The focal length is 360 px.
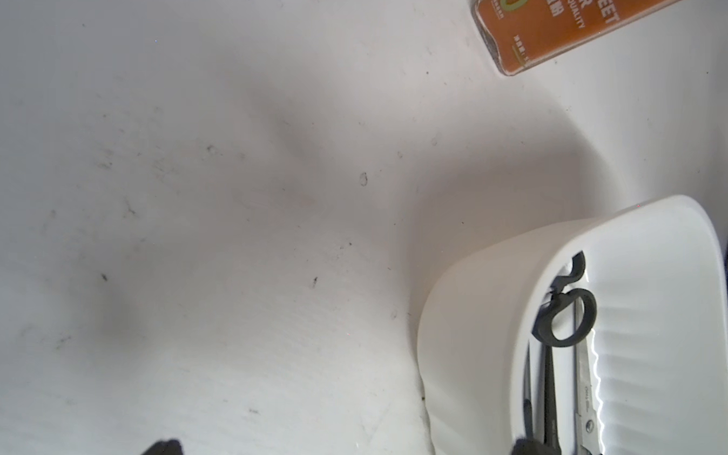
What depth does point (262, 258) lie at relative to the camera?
139mm

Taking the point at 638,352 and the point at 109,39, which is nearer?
the point at 109,39

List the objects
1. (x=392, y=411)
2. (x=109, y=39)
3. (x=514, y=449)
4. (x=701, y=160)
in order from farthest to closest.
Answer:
1. (x=701, y=160)
2. (x=392, y=411)
3. (x=109, y=39)
4. (x=514, y=449)

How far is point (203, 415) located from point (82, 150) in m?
0.09

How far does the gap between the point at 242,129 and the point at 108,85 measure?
0.04 m

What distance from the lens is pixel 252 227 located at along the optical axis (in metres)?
0.14

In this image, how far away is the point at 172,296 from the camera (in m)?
0.12

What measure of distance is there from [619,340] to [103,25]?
0.981 feet

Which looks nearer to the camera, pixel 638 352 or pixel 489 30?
pixel 489 30

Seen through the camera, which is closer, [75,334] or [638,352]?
[75,334]

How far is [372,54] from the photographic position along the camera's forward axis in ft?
0.55

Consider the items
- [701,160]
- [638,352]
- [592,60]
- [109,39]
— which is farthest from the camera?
[701,160]

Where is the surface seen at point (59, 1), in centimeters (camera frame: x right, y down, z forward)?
(-9.4, -6.5, 11.1)

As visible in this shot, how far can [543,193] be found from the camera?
226 mm

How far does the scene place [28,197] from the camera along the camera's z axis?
0.10m

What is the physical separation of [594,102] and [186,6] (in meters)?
0.25

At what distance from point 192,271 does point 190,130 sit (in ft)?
0.15

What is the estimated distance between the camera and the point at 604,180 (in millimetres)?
259

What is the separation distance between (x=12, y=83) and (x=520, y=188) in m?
0.22

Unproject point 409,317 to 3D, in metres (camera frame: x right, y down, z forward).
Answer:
(0.021, 0.041, 0.173)

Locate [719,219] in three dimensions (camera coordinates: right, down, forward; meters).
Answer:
(0.330, -0.005, 0.355)

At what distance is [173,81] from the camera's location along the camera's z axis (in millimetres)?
126

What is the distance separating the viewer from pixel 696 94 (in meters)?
0.34
